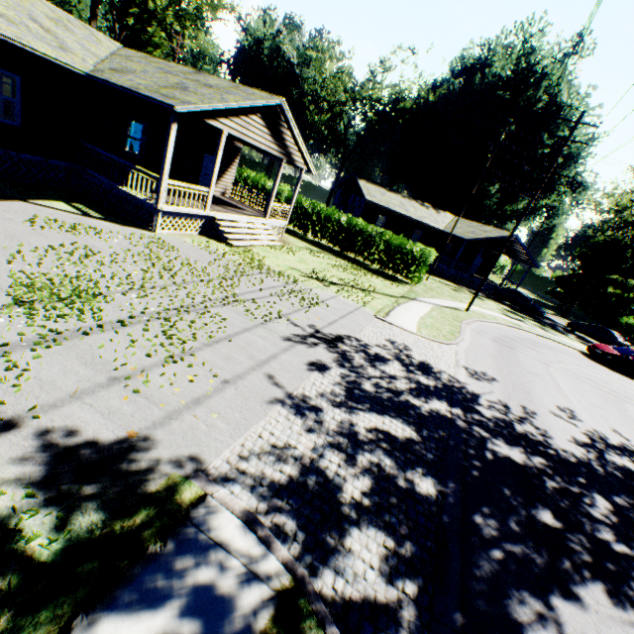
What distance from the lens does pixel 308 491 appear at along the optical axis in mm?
4449

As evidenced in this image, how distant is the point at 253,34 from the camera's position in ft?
173

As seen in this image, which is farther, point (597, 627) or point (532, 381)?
point (532, 381)

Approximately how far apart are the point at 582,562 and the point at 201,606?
19.7ft

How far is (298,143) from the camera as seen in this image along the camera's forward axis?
17.2 meters

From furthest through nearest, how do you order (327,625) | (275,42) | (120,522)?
(275,42) > (120,522) > (327,625)

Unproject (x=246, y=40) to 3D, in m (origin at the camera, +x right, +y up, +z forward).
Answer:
(-11.84, 46.26, 52.97)

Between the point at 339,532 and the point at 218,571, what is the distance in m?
1.57

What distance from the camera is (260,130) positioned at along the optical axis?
14.8 m

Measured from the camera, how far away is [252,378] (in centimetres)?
639

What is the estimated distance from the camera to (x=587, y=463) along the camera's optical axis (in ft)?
27.1

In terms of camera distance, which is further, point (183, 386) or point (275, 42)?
point (275, 42)

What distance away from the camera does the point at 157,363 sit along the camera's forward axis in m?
5.80

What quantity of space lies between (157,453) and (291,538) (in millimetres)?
2056

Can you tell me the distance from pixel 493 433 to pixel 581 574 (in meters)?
3.17

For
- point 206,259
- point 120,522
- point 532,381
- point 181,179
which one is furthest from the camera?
point 181,179

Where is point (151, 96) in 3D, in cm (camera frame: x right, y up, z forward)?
(-547, 727, 1045)

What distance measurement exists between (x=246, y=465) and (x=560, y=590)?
4.83 meters

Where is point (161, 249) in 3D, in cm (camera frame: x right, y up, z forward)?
(-544, 238, 1113)

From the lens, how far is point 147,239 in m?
11.5

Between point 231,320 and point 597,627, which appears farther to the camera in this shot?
point 231,320

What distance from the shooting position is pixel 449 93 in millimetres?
59031

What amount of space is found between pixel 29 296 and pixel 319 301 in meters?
8.32
